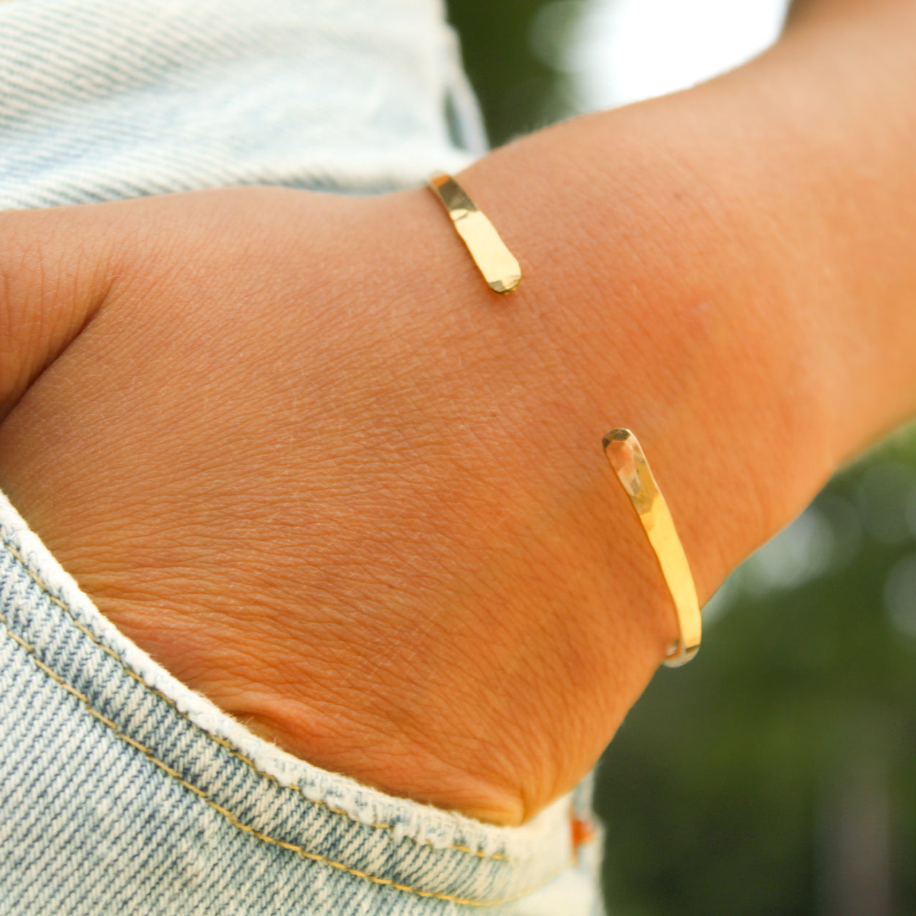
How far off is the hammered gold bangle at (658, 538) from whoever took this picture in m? 0.149 m
